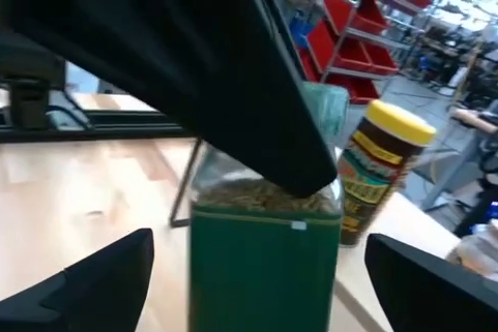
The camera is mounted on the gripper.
The gripper-frame move from the fingertips to the small jar at (492, 251) is 18.4 cm right, 7.5 cm down and 11.9 cm forward.
In image space, the end effector points at the green-lidded jar at (264, 233) after moving up.
